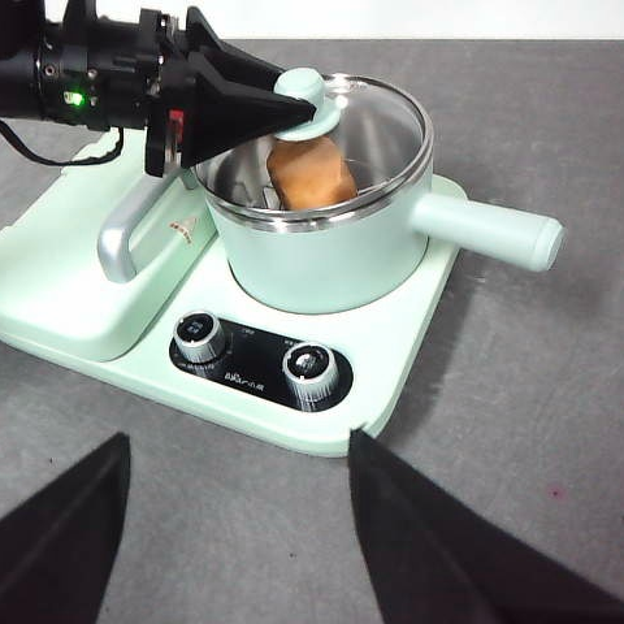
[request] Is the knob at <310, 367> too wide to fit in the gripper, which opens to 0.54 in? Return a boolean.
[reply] True
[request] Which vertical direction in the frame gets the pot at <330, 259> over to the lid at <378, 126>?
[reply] Up
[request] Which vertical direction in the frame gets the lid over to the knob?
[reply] Down
